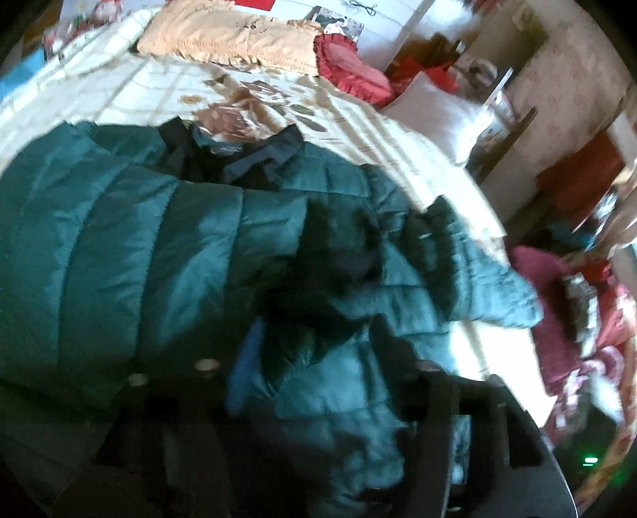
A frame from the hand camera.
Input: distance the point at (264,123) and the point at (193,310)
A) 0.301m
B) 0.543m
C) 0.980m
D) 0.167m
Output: A
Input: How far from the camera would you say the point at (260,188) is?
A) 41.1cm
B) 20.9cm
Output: B
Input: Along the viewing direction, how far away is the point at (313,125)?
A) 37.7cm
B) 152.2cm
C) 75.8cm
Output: A
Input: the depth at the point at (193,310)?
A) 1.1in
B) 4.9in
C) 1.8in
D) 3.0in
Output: B
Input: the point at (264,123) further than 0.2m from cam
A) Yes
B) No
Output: A
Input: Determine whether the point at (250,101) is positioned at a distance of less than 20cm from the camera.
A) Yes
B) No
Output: B
